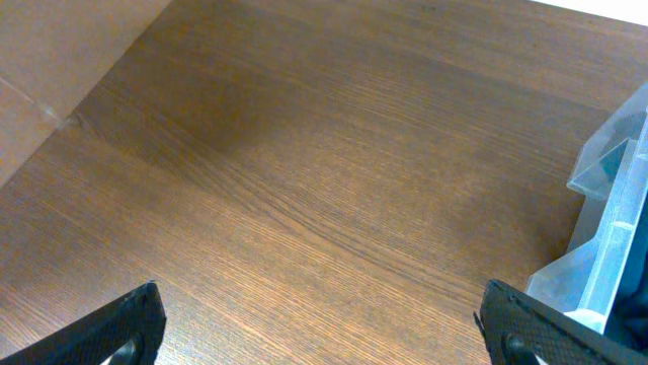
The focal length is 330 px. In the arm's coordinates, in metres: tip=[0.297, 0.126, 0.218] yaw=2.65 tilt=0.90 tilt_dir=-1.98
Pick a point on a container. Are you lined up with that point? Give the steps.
Container: pixel (601, 231)
Going straight down, the gripper lands at: (347, 325)
Offset right in the picture: about 0.158 m
Offset up in the picture: about 0.048 m
Picture right, in the arm's axes = (cos(yaw), sin(yaw)) = (cos(2.65), sin(2.65)) = (-0.882, 0.472)
Picture up, in the arm's axes = (-sin(yaw), cos(yaw)) = (-0.472, -0.882)
Move = offset right * picture right + offset up * picture up = 0.158 * (-0.882, 0.472) + 0.048 * (-0.472, -0.882) = (-0.162, 0.032) m
Target = tip + move = (0.297, 0.126) + (-0.162, 0.032) = (0.135, 0.158) m
Distance to move = sqrt((-0.162)^2 + 0.032^2) = 0.165 m
Lined up (within 0.02 m)? 0.165 >= 0.02, so no
